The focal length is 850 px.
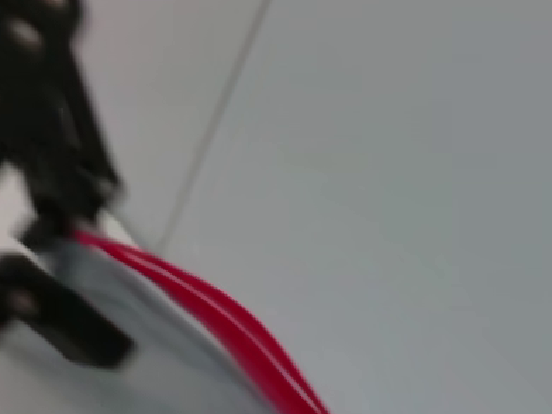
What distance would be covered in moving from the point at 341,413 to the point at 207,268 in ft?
0.484

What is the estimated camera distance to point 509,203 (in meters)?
0.419

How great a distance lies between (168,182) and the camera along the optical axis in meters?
0.622

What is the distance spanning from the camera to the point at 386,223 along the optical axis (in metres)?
0.474

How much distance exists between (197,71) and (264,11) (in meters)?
0.073

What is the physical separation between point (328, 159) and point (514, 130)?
125 millimetres

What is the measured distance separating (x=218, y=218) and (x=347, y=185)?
11.9 cm

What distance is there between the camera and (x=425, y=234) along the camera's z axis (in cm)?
45.5

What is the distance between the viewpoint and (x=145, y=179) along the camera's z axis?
64.1cm

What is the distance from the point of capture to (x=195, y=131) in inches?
23.63

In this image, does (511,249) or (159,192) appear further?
(159,192)

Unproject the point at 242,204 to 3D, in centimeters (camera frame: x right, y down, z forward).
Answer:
(-2.2, -0.1, 56.5)

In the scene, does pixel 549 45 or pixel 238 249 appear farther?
pixel 238 249

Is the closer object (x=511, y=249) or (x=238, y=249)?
(x=511, y=249)

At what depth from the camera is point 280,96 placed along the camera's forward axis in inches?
21.18

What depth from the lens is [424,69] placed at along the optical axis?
456mm

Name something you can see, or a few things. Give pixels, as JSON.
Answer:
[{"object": "zipper", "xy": [261, 355]}]

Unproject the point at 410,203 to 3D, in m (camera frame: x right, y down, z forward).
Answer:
(0.073, -0.002, 0.462)
